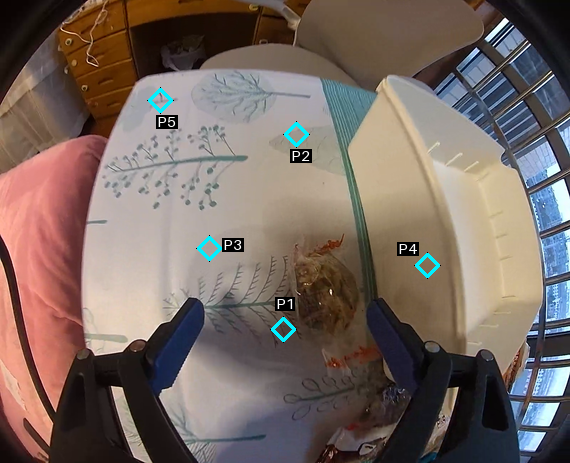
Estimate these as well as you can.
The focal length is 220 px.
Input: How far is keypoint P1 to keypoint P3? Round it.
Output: 8 centimetres
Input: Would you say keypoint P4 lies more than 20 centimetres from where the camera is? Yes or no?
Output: no
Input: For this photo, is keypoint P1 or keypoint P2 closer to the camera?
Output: keypoint P1
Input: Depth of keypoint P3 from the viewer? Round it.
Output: 15 centimetres
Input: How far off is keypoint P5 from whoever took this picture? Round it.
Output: 17 centimetres
